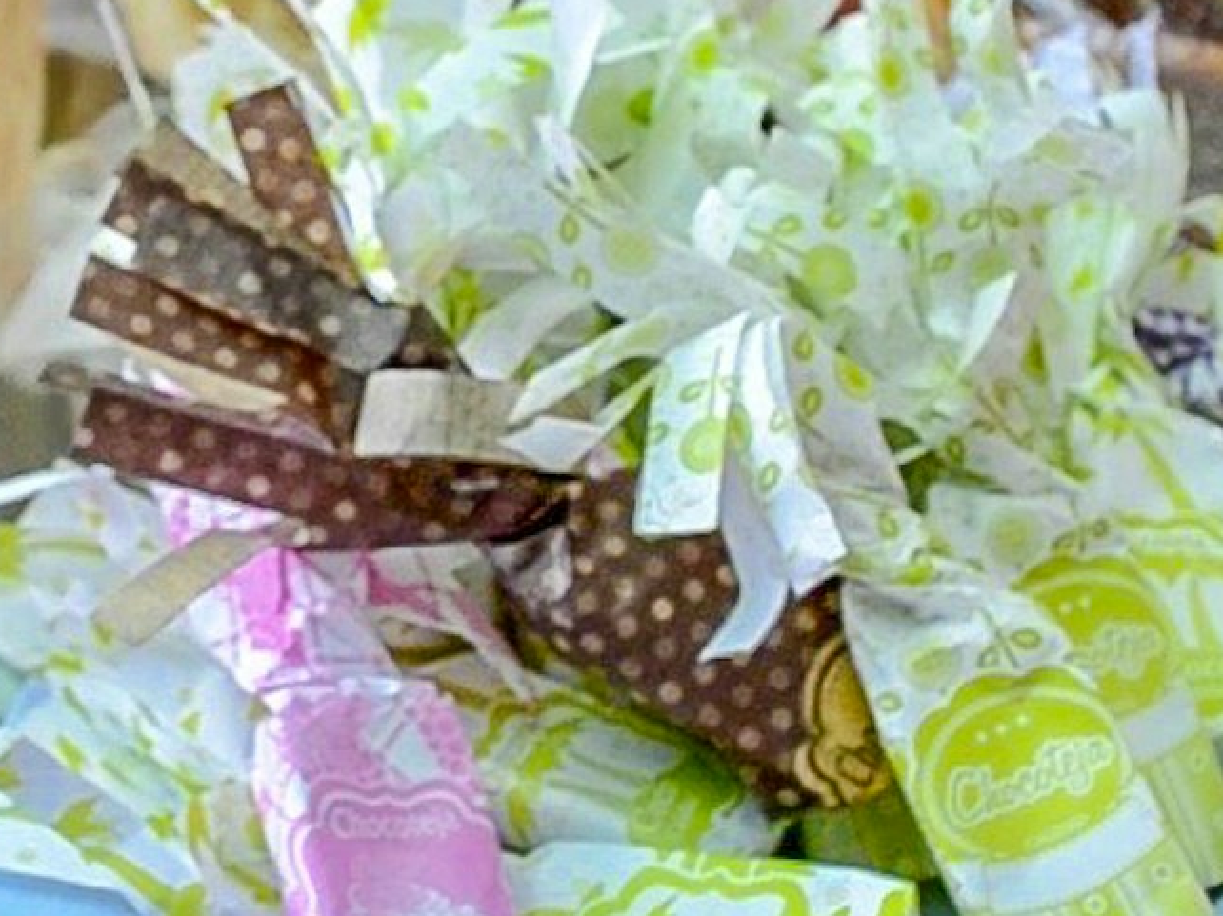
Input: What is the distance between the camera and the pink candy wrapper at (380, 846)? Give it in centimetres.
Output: approximately 73.1 cm
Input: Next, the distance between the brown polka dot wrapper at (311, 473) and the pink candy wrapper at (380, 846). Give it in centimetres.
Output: approximately 6.3 cm
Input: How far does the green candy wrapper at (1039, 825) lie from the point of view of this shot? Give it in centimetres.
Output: approximately 73.2 cm
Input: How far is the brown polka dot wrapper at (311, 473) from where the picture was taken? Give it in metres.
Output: approximately 0.743 m
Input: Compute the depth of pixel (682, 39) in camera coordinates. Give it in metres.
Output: approximately 0.806 m
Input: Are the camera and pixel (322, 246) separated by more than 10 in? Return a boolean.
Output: true
